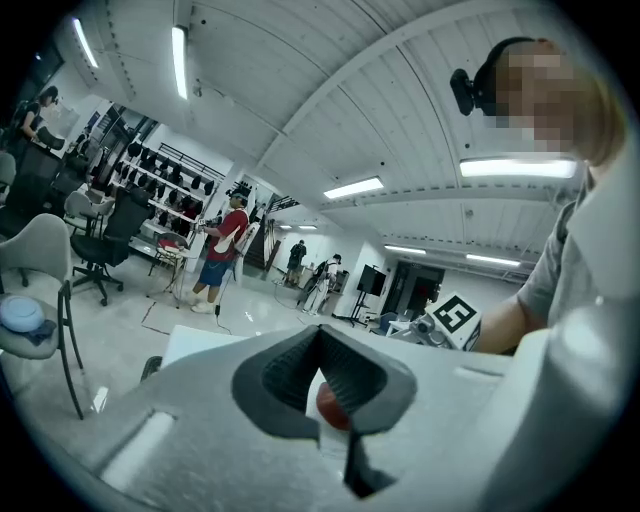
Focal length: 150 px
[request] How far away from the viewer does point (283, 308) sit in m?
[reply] 3.33
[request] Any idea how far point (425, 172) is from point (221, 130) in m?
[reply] 3.85
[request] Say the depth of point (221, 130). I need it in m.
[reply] 2.28
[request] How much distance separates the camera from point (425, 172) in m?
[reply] 1.76
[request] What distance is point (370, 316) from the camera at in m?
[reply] 4.55
